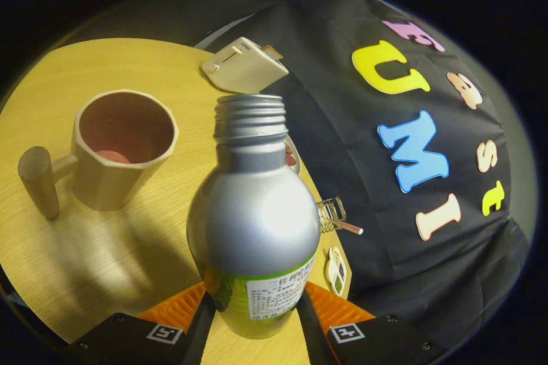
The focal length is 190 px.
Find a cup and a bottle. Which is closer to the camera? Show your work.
Cup: pixel (124, 137), depth ≈ 16.2 cm
Bottle: pixel (252, 224), depth ≈ 7.0 cm
Comparison: 7.0 < 16.2
Closer: bottle
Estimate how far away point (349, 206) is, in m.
0.81
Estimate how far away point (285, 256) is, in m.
0.07
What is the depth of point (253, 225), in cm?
7.0
